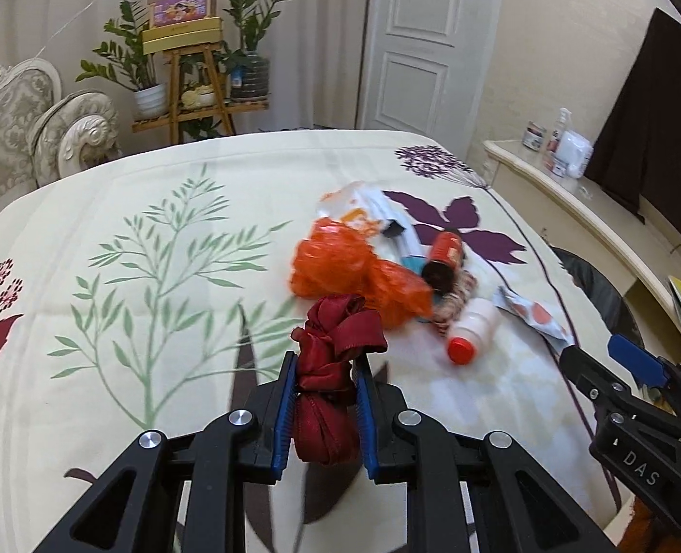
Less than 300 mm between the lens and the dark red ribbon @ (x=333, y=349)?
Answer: yep
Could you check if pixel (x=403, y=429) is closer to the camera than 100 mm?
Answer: yep
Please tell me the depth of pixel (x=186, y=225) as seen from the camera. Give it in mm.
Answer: 225 mm
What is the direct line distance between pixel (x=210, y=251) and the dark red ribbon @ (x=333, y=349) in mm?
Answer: 142 mm
